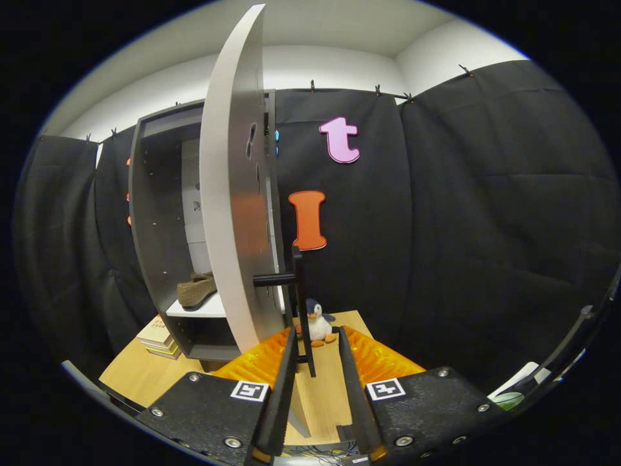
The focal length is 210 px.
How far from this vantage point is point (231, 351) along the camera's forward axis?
576mm

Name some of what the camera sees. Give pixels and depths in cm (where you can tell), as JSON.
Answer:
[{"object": "wooden table", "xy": [144, 378]}, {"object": "white shelf", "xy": [215, 308], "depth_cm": 51.8}]

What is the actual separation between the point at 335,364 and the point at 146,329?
794mm

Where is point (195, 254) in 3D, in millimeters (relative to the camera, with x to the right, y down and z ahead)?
(-427, 88, 704)

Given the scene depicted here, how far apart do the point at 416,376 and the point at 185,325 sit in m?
0.739

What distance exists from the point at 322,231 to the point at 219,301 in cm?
47.4

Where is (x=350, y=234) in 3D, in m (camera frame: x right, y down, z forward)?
(0.158, 0.007, 0.831)

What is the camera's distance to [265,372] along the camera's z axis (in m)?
0.084

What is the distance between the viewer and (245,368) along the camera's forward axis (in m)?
0.085

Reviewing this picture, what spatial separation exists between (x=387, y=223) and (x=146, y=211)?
2.811 feet

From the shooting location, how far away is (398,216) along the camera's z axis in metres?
0.842

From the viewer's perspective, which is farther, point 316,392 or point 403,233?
point 403,233

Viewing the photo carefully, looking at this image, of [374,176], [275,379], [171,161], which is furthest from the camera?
[374,176]

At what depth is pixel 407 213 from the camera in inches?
33.29

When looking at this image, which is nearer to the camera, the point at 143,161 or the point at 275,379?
the point at 275,379

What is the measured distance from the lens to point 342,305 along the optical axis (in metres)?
0.884

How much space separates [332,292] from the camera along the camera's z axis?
869 millimetres

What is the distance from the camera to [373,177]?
803mm
